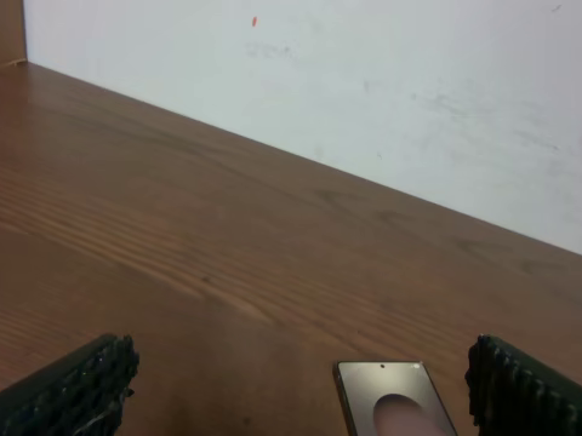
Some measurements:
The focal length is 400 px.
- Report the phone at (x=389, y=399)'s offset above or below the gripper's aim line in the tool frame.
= Down 16.7 centimetres
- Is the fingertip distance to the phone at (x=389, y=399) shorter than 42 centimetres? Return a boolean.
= True
